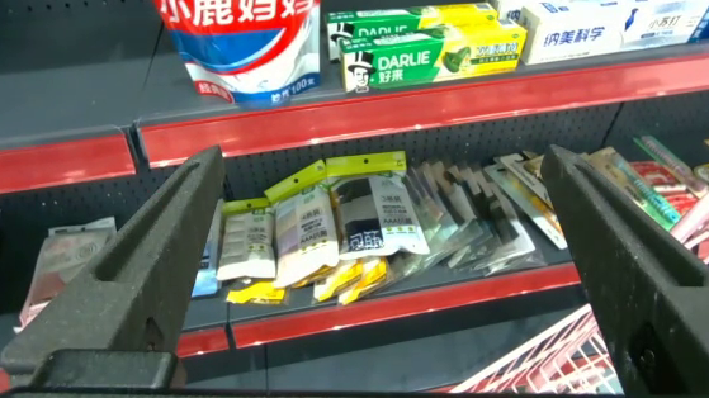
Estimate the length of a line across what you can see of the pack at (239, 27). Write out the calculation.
Real size ≈ 13.0 cm
Endpoints: (166, 27), (318, 27)
Size in pixels = 318 - 166 = 152 px
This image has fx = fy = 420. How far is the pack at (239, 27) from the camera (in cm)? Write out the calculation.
Depth = focal length * real size / size in pixels = 420 * 13.0 / 152 = 35.9 cm
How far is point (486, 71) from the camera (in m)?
0.427
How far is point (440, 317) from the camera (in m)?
0.998
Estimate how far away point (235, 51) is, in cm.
36.0
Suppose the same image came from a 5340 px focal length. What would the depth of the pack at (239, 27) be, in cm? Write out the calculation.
Depth = focal length * real size / size in pixels = 5340 * 13.0 / 152 = 456.7 cm
